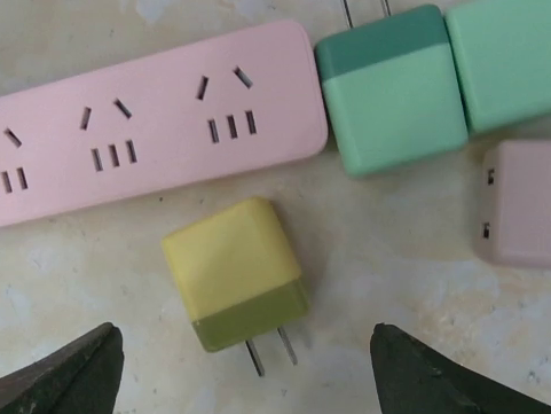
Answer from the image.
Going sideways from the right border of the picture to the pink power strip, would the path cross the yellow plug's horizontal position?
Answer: Yes
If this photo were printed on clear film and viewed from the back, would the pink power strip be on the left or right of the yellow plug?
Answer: Right
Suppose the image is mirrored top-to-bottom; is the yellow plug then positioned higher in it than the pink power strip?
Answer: Yes
